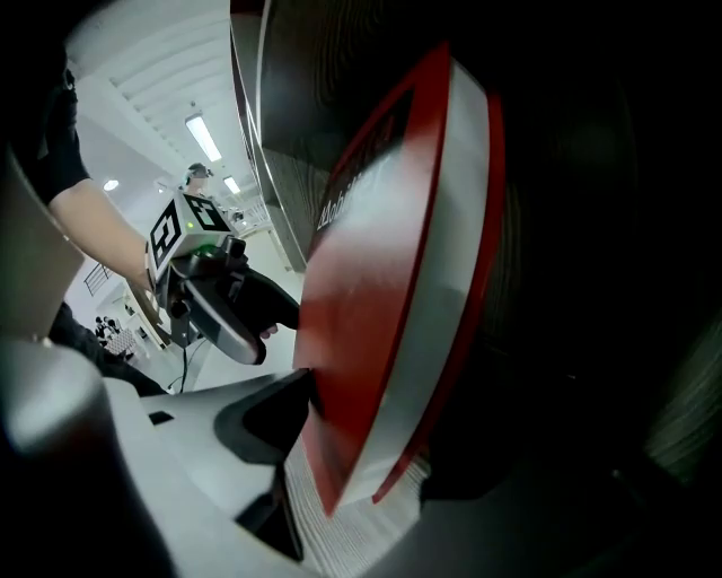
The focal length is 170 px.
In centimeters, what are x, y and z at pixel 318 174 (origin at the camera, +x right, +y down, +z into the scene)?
(-5.1, -13.1, 16.8)

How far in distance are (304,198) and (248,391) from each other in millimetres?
185

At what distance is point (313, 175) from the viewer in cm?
16.6

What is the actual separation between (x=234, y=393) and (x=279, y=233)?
0.785 meters

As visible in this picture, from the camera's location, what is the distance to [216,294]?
0.130 meters

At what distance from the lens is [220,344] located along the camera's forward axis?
0.388 feet

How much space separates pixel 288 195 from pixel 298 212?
22 mm

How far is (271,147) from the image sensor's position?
0.440 ft

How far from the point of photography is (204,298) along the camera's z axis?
117mm

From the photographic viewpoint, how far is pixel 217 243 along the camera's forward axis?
15.3cm

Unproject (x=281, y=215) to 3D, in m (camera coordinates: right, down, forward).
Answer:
(-0.364, -0.330, 0.674)

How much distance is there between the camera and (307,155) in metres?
0.154

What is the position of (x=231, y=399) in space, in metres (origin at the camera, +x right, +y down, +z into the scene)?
(-0.050, 0.042, 0.049)

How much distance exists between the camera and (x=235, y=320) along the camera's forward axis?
12.5 centimetres

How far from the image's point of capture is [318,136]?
146 millimetres
